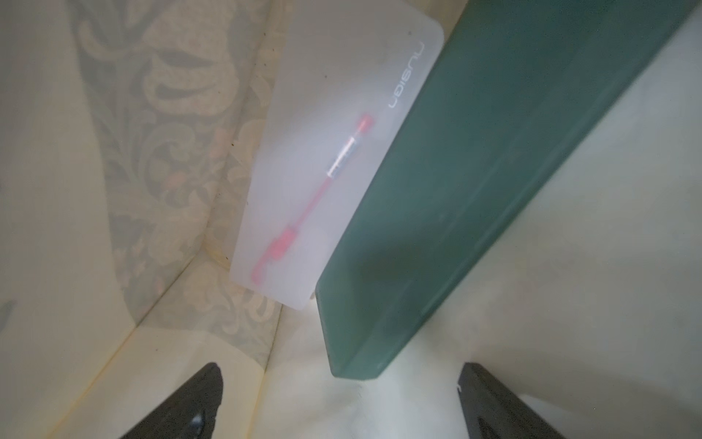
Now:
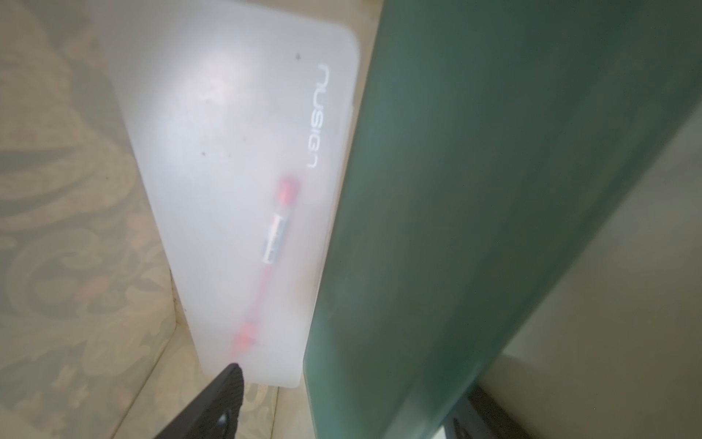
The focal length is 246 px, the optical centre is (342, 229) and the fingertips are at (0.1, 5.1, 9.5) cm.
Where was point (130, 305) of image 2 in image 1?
[188, 207]
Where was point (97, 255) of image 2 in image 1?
[188, 153]
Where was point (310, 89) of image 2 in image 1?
[409, 54]
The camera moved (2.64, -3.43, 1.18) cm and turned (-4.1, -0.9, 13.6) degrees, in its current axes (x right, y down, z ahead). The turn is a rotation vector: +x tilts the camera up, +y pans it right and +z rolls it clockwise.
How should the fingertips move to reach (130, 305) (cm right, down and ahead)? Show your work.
In image 1: (188, 207)
Lens distortion: small, but non-square pixels can throw off triangulation
Estimated depth ≈ 15.1 cm
Right of the camera ≈ -13.0 cm
Down from the camera ≈ 4.3 cm
Offset = (right, down, depth) - fingertips = (-13.0, 4.3, 15.1) - (0.1, 5.1, 9.5) = (-13.1, -0.8, 5.6) cm
Between the fingers? no
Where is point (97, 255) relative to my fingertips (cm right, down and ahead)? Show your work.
In image 1: (188, 153)
Lens distortion: small, but non-square pixels can throw off triangulation
Estimated depth ≈ 12.5 cm
Right of the camera = (x - centre x) × depth / focal length = (97 - 342) × 12.5 / 246 = -12.4 cm
Down from the camera = (y - centre y) × depth / focal length = (255 - 229) × 12.5 / 246 = 1.3 cm
Offset = (right, down, depth) - fingertips = (-12.4, 1.3, 12.5) - (0.1, 5.1, 9.5) = (-12.5, -3.8, 3.0) cm
Between the fingers? no
